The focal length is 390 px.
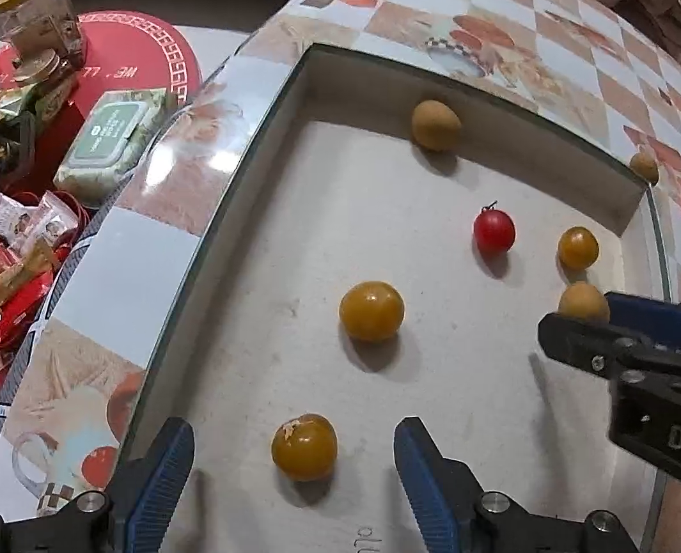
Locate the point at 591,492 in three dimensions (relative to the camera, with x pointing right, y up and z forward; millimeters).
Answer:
(121, -94, 136)

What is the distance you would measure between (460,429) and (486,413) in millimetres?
13

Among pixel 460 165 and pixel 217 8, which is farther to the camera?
pixel 217 8

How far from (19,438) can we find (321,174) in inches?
7.35

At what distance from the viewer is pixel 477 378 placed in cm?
15.0

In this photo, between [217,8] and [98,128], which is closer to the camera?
[98,128]

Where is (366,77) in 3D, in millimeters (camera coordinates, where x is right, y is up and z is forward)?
(16, 104, 187)

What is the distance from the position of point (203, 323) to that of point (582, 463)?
0.178m

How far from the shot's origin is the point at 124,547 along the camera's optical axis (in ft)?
0.177

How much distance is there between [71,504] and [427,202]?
179 millimetres

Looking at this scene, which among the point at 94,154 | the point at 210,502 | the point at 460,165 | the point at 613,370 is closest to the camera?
the point at 613,370

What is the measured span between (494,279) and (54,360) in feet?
0.657

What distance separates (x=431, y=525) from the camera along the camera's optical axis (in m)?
0.078

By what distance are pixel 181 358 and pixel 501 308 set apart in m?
0.133

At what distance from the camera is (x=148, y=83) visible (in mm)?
460

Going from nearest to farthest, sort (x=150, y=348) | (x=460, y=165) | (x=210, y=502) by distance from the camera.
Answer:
1. (x=210, y=502)
2. (x=150, y=348)
3. (x=460, y=165)

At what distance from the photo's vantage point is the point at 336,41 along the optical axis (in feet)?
0.760

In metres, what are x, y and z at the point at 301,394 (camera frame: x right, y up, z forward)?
(-0.014, -0.043, 0.140)

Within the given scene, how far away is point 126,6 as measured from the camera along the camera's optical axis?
3.534ft

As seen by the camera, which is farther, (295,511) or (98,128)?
(98,128)

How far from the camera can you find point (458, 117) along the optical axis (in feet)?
0.639

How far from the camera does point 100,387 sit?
0.443 feet

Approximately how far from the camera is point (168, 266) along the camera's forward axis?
0.159m
